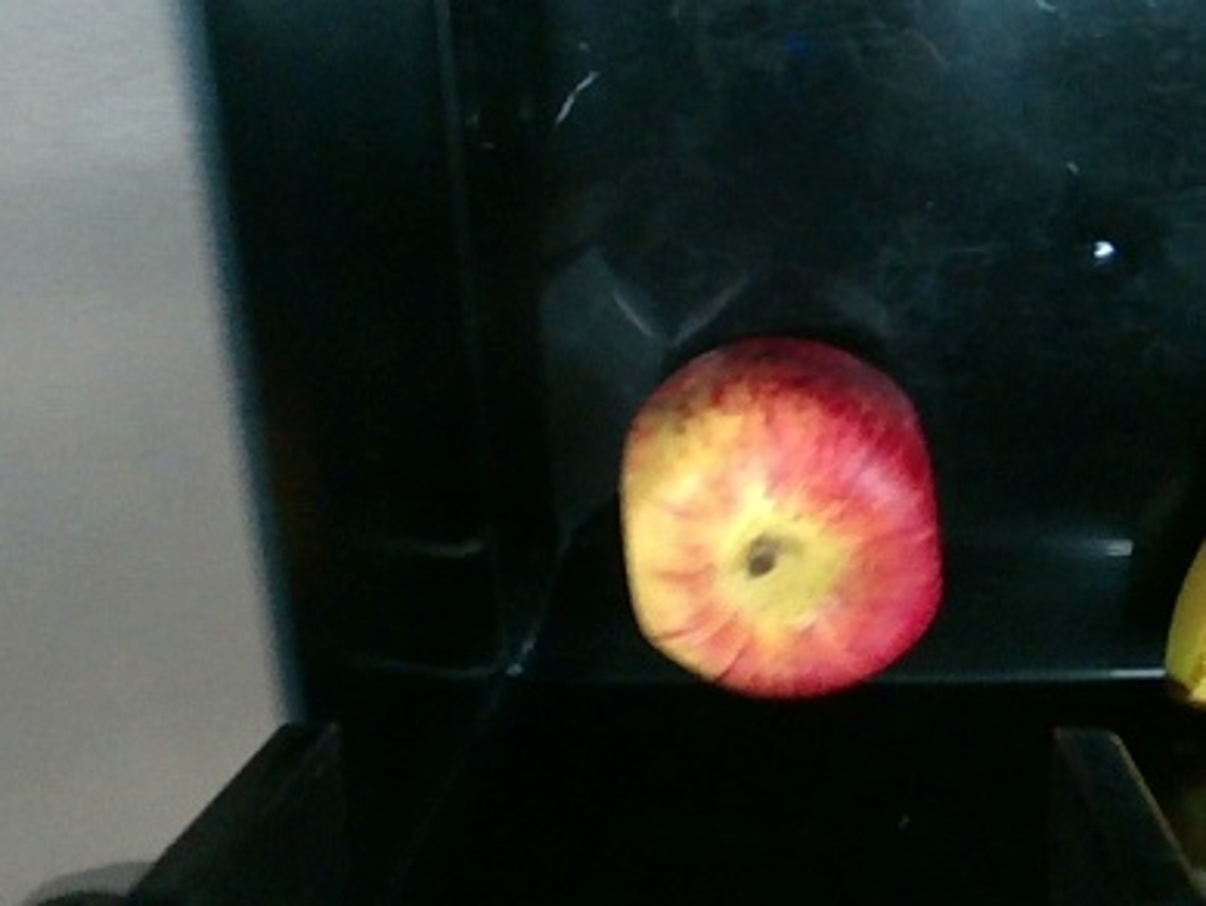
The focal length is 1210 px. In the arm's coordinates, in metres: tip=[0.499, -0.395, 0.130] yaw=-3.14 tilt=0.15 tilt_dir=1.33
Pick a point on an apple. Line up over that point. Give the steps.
Apple: at (779, 519)
Spot straight below the gripper: (732, 577)
Gap right in the image: about 0.009 m
Gap up in the image: about 0.012 m
Image right, in the arm's axes = (cos(yaw), sin(yaw)) = (cos(-3.14), sin(-3.14)) = (-1.000, -0.002)
Image up, in the arm's axes = (-sin(yaw), cos(yaw)) = (0.002, -1.000)
Move = gap right * image right + gap up * image up = 0.009 * (-1.000, -0.002) + 0.012 * (0.002, -1.000) = (-0.009, -0.012) m
Target = tip + move = (0.499, -0.395) + (-0.009, -0.012) = (0.490, -0.407) m
Distance to move = sqrt((-0.009)^2 + (-0.012)^2) = 0.015 m
Already lined up (within 0.02 m)? 0.015 < 0.02, so yes
